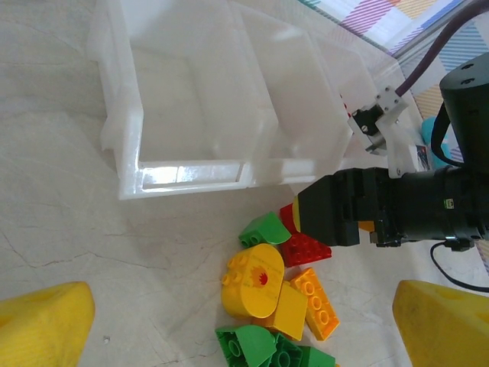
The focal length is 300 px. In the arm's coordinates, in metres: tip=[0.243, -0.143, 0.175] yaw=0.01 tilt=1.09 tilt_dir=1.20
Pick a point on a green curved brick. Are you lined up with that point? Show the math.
Green curved brick: pixel (265, 229)
Spot straight below the gripper: (110, 328)
Offset right in the picture ≈ 0.113 m
Offset up in the picture ≈ 0.084 m
Picture right, in the arm's axes = (cos(yaw), sin(yaw)) = (cos(0.01), sin(0.01)) = (1.000, 0.010)
Picture up, in the arm's axes = (-sin(yaw), cos(yaw)) = (-0.010, 1.000)
Move = offset right × picture right + offset up × picture up = 0.113 × (1.000, 0.010) + 0.084 × (-0.010, 1.000) = (0.112, 0.085) m
New position = tip + move = (0.243, -0.143) + (0.112, 0.085) = (0.355, -0.058) m
Length of the move = √(0.112² + 0.085²) = 0.141 m
Lined up (within 0.02 m)? 0.141 ≥ 0.02, so no
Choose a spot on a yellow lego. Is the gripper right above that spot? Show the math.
Yellow lego: pixel (254, 278)
Spot straight below the gripper: (110, 328)
Offset right in the picture ≈ 0.099 m
Offset up in the picture ≈ 0.039 m
Picture right, in the arm's axes = (cos(yaw), sin(yaw)) = (cos(0.01), sin(0.01)) = (1.000, 0.010)
Picture up, in the arm's axes = (-sin(yaw), cos(yaw)) = (-0.010, 1.000)
Move = offset right × picture right + offset up × picture up = 0.099 × (1.000, 0.010) + 0.039 × (-0.010, 1.000) = (0.099, 0.040) m
New position = tip + move = (0.243, -0.143) + (0.099, 0.040) = (0.342, -0.103) m
Length of the move = √(0.099² + 0.040²) = 0.107 m
Lined up (within 0.02 m)? 0.107 ≥ 0.02, so no
